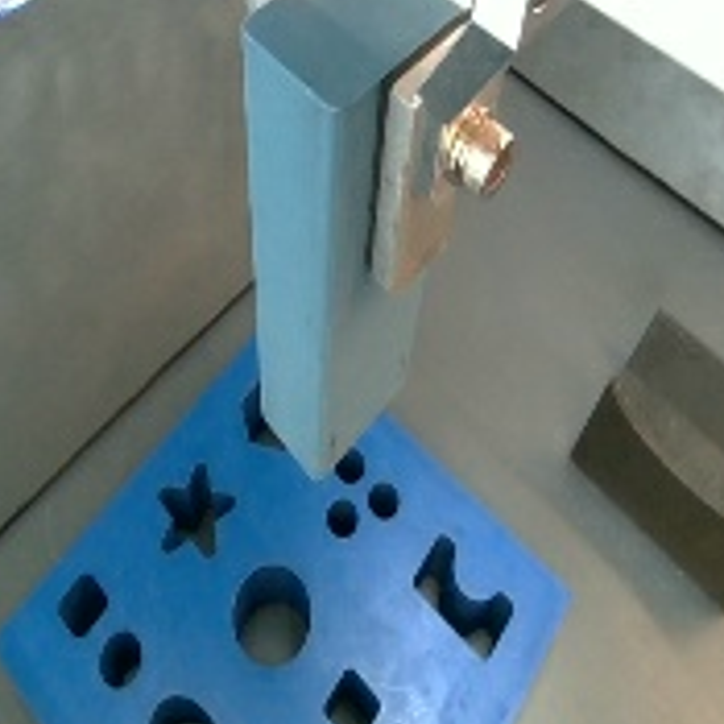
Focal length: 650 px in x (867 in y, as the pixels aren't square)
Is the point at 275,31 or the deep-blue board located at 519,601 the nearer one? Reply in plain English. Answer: Going with the point at 275,31.
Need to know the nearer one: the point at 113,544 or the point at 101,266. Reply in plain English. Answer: The point at 113,544 is nearer.
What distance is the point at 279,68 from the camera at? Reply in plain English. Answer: Around 4.7 in.
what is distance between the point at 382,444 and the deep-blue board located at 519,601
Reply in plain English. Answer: Straight line: 4.0 in.
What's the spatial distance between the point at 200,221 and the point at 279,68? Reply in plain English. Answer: Just about 14.8 in.
